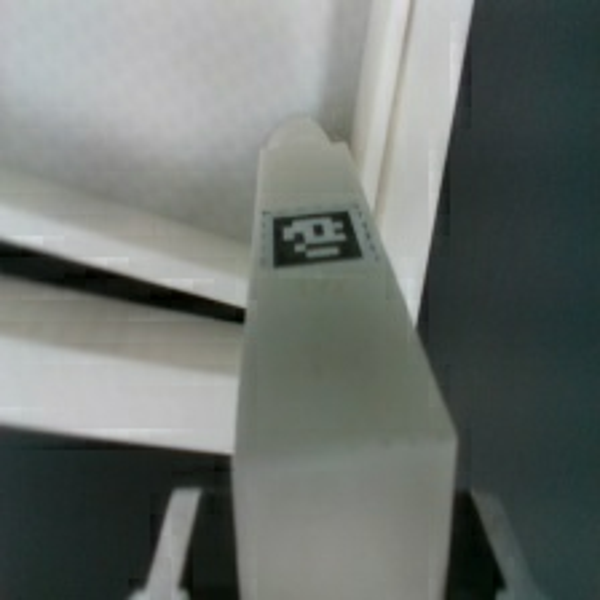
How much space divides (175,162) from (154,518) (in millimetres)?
102

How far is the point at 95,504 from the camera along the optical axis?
0.21 metres

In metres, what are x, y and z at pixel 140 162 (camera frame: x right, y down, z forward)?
(-0.067, -0.031, 0.173)

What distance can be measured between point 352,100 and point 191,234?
7.4cm

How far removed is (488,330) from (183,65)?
0.16m

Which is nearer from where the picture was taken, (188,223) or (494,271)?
(188,223)

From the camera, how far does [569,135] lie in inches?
7.58

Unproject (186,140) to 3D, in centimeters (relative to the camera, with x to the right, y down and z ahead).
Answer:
(-4.8, -3.6, 17.3)

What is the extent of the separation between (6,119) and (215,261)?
8.5cm

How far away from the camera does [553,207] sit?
0.20 meters

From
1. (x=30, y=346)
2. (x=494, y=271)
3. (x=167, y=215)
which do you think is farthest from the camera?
(x=494, y=271)

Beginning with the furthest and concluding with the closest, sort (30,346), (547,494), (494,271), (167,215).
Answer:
(547,494), (494,271), (167,215), (30,346)

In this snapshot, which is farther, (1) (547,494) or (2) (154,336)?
(1) (547,494)

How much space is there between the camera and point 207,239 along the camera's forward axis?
0.586 feet

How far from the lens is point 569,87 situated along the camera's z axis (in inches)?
7.39

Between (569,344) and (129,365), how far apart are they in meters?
0.21

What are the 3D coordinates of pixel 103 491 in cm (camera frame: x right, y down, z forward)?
(-9.7, 5.3, 20.5)

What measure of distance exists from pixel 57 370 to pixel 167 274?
1.74 inches

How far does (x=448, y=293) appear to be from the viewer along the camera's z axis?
202 mm

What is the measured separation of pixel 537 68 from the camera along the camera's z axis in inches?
7.25

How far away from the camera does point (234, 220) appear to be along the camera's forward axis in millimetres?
182

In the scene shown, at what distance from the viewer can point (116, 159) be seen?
172mm

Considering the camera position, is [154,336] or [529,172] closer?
[154,336]
